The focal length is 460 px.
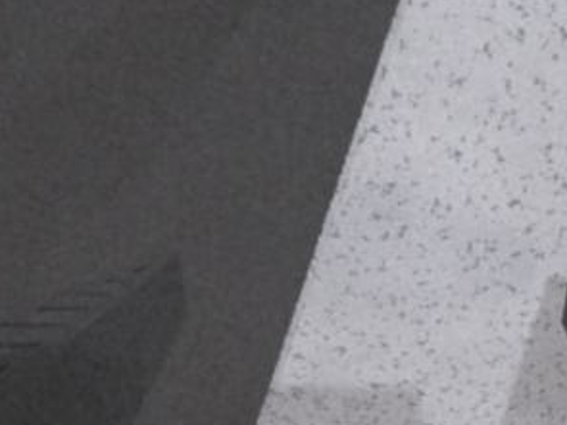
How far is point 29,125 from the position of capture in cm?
89.4

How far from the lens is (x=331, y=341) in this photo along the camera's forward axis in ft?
0.44

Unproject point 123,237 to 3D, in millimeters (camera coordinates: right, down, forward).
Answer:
(-279, 43, 946)

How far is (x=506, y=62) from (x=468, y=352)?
8.0 centimetres

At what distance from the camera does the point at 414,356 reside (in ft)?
0.42

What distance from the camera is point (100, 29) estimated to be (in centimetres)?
80.0

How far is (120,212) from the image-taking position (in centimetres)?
92.7

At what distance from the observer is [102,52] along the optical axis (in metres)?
0.81

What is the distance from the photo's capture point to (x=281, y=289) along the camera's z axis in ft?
3.03

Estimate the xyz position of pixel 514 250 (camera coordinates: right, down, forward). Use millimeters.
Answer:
(60, 10, 111)

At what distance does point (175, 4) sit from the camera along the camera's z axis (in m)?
0.76

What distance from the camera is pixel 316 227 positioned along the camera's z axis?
2.810 feet

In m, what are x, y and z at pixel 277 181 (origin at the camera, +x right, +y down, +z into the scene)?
(-0.002, -0.055, 0.837)
